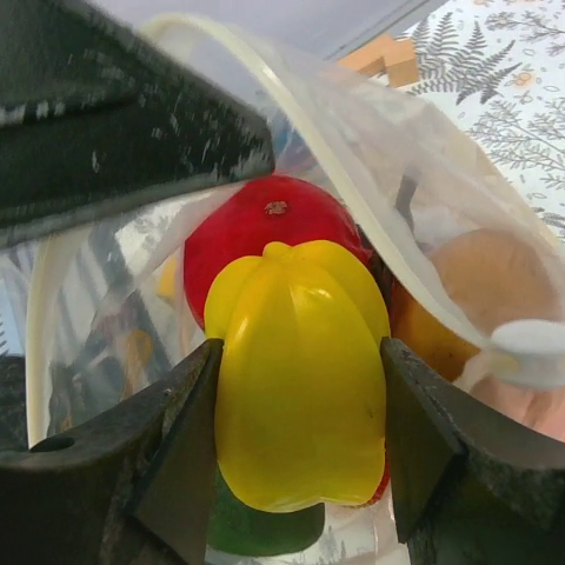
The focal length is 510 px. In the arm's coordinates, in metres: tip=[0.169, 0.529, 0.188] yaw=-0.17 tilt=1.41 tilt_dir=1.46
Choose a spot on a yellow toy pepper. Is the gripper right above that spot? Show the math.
Yellow toy pepper: at (298, 353)
Going straight down, the gripper lands at: (302, 350)
Gap right in the picture ≈ 0.007 m
Gap up in the picture ≈ -0.011 m
Picture right, in the arm's axes = (cos(yaw), sin(yaw)) = (cos(-0.17), sin(-0.17)) = (0.986, -0.169)
Picture up, in the arm's axes = (-sin(yaw), cos(yaw)) = (0.169, 0.986)
Move = gap right × picture right + gap up × picture up = 0.007 × (0.986, -0.169) + (-0.011) × (0.169, 0.986) = (0.005, -0.012) m
New position = tip + move = (0.169, 0.529) + (0.005, -0.012) = (0.174, 0.517) m
Distance to move = √(0.005² + (-0.012)²) = 0.013 m
Lined up (within 0.02 m)? 0.013 < 0.02, so yes
